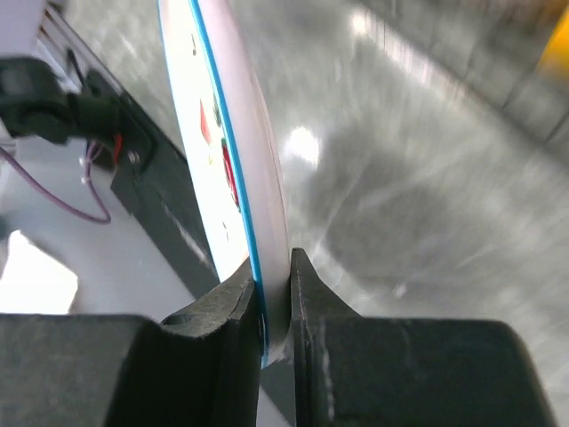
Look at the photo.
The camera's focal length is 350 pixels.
1. Is the point at x=266, y=275 nearer to the point the photo was taken from than the point at x=510, y=199?
[A] Yes
[B] No
A
2. From where this photo was taken, how far away is the point at x=396, y=414?
[A] 0.052 metres
[B] 0.029 metres
B
3. Report the depth value at the point at x=297, y=230.
[A] 0.180 metres
[B] 0.362 metres
B
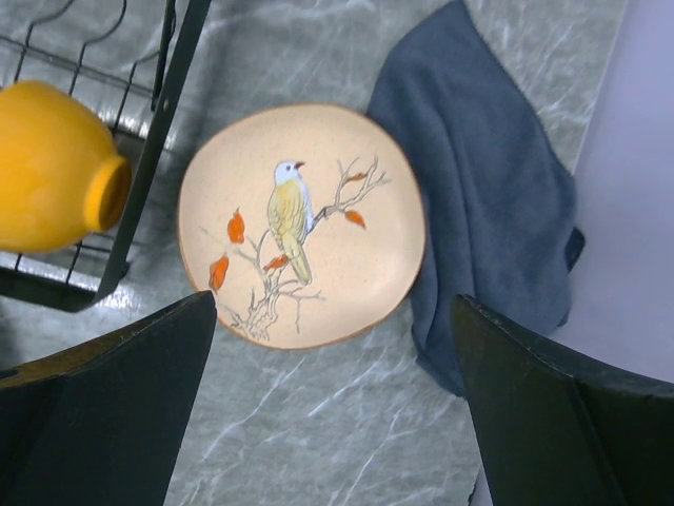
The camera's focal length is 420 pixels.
4. From where this photo was taken, how far away is the point at x=359, y=214?
[A] 0.037 metres
[B] 0.078 metres
[C] 0.357 metres
[D] 0.167 metres
C
5. Report the depth value at the point at x=229, y=357.
[A] 0.366 metres
[B] 0.249 metres
A
